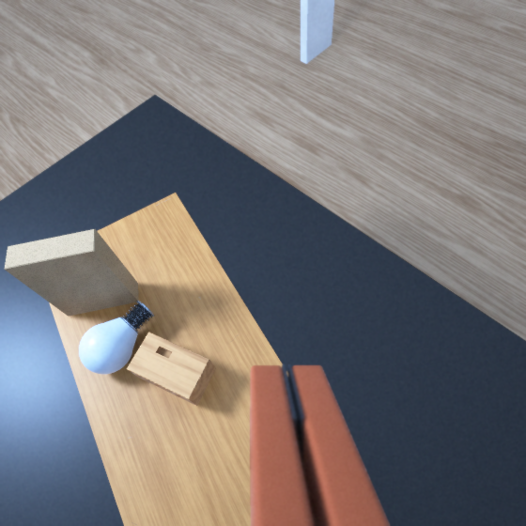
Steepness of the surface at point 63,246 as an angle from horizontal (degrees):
0
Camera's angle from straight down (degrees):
30
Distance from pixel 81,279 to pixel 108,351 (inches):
3.1
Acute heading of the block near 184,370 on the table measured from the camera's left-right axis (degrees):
25
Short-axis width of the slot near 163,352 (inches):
0.3
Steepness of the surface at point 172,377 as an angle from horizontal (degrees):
0
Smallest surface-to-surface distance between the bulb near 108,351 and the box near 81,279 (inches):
0.6
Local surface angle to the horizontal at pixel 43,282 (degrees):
90
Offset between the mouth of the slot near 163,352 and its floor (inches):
0.3
